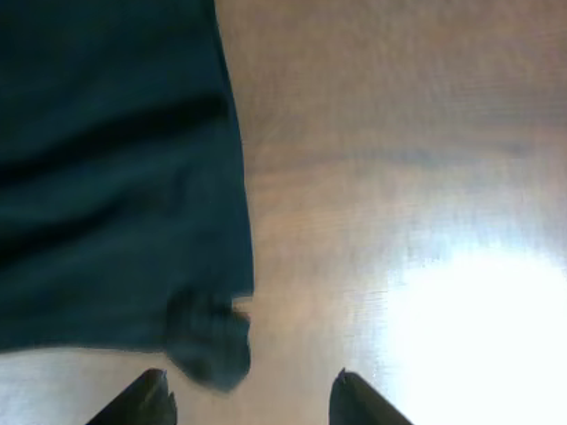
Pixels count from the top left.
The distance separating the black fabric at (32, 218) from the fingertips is 230 mm.
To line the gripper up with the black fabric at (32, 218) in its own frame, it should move 137 mm left and 38 mm down.
